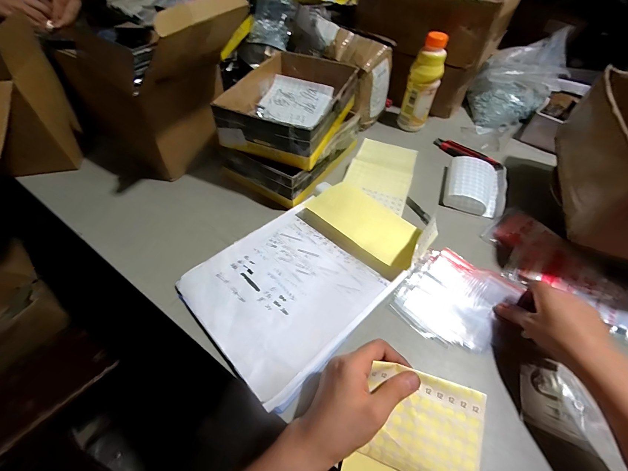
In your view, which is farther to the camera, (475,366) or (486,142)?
(486,142)

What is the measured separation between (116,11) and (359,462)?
166.7 centimetres

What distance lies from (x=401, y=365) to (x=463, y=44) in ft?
2.133

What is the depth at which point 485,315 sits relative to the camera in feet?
1.312

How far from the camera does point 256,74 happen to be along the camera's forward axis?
539mm

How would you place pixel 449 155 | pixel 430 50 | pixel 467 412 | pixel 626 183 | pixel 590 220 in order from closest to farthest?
pixel 467 412 → pixel 626 183 → pixel 590 220 → pixel 430 50 → pixel 449 155

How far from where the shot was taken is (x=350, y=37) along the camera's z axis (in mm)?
588

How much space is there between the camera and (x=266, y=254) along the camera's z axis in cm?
44.8

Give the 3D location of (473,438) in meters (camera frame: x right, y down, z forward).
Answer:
(0.158, 0.201, 0.284)

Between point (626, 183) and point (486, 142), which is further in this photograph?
point (486, 142)

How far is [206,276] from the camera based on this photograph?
415 mm

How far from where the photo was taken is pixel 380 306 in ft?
1.321

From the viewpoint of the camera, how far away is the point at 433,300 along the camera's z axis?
16.18 inches

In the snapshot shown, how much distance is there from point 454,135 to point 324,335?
22.79 inches

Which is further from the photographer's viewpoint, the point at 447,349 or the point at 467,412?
the point at 447,349

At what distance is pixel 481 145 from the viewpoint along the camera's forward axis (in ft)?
2.176

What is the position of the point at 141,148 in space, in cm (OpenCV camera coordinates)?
(-30.9, -15.6, 51.4)

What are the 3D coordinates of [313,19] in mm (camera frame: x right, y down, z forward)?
(0, -435, 580)

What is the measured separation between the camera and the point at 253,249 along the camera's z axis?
452 mm

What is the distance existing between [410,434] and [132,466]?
1015 mm

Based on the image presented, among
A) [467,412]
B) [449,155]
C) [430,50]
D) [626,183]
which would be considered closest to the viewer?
[467,412]

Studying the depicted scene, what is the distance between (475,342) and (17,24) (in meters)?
0.801

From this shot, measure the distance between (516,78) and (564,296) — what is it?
602 millimetres
